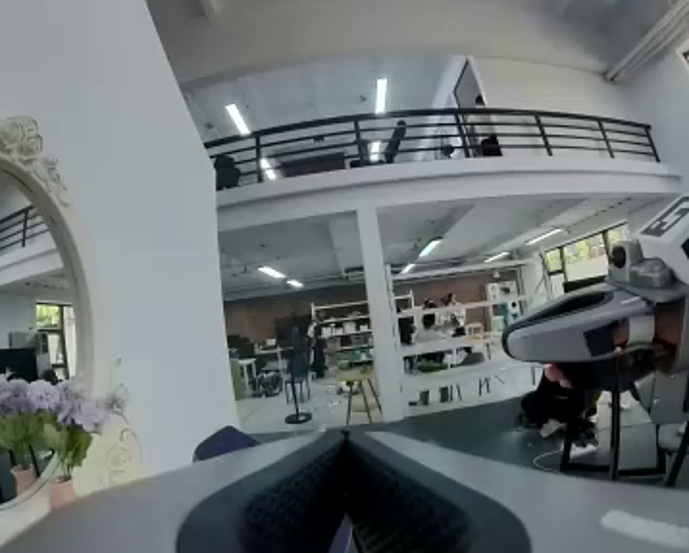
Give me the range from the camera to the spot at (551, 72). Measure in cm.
It's about 340.4cm away.
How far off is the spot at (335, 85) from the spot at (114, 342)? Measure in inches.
Close to 182.7in.
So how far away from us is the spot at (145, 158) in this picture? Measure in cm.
Somewhere near 76.5cm.
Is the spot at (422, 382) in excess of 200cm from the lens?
Yes.
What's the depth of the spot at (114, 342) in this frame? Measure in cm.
Depth: 56.1cm.
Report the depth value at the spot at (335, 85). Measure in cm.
Looks like 402.8cm.
